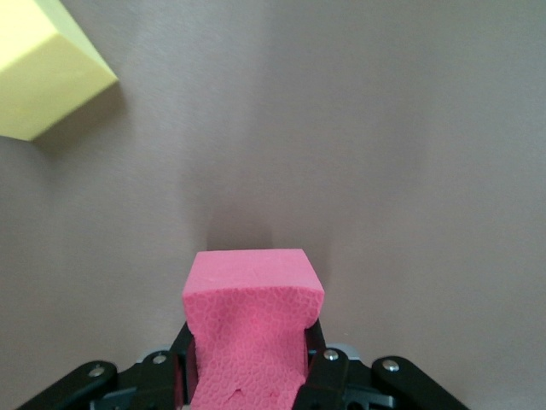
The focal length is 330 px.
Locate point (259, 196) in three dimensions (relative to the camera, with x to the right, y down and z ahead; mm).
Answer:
(-9, -6, 199)

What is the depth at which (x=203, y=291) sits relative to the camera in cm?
13.0

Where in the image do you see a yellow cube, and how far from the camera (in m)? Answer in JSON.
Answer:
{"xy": [43, 73], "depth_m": 0.140}

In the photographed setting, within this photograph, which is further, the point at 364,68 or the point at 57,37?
the point at 364,68

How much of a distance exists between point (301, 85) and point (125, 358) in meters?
0.194

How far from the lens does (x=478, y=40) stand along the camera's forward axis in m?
0.205

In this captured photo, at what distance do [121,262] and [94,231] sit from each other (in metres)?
0.023

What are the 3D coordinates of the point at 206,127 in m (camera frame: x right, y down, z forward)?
(-0.040, -0.046, 0.191)

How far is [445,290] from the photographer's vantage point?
21.8 cm

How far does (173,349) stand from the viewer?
4.80 inches

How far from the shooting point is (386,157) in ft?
0.673

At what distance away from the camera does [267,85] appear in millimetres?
193

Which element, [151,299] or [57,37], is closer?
[57,37]

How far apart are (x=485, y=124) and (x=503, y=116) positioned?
1.4cm

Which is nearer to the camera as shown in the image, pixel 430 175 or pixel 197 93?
pixel 197 93

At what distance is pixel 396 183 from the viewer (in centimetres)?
20.7

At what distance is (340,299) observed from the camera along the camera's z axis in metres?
0.210

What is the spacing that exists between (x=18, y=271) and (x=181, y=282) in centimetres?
9.2
